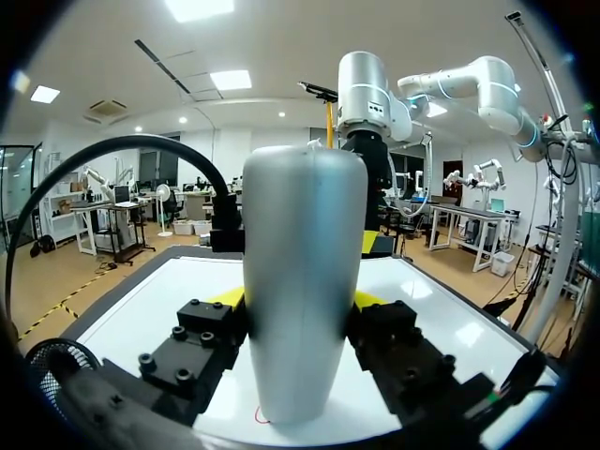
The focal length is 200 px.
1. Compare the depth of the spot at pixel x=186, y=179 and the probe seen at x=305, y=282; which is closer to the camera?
the probe seen at x=305, y=282
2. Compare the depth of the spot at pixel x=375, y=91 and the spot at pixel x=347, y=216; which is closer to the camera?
the spot at pixel x=347, y=216
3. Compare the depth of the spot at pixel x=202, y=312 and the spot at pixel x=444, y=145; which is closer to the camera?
the spot at pixel x=202, y=312
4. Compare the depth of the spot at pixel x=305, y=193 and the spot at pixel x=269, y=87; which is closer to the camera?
the spot at pixel x=305, y=193
